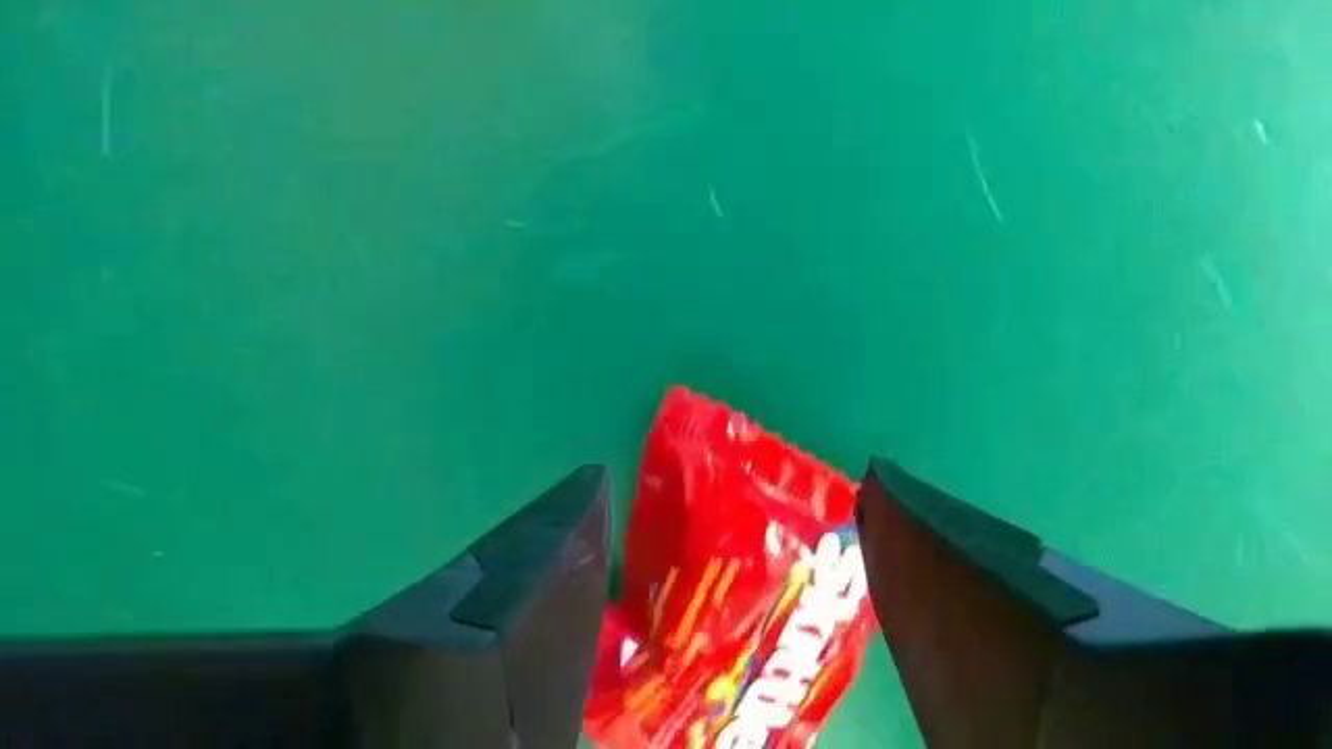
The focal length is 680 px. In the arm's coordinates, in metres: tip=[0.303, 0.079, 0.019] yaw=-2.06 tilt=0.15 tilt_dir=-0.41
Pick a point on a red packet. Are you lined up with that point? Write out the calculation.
Red packet: pixel (729, 593)
Going straight down, the gripper lands at: (737, 466)
Offset right in the picture: about -0.002 m
Offset up in the picture: about -0.022 m
Picture right, in the arm's axes = (cos(yaw), sin(yaw)) = (cos(-2.06), sin(-2.06)) = (-0.470, -0.883)
Picture up, in the arm's axes = (-sin(yaw), cos(yaw)) = (0.883, -0.470)
Move = offset right * picture right + offset up * picture up = -0.002 * (-0.470, -0.883) + (-0.022) * (0.883, -0.470) = (-0.018, 0.012) m
Goal = tip + move = (0.303, 0.079) + (-0.018, 0.012) = (0.285, 0.091) m
Distance to move = sqrt((-0.018)^2 + 0.012^2) = 0.022 m
Lined up (within 0.02 m)? 0.022 >= 0.02, so no
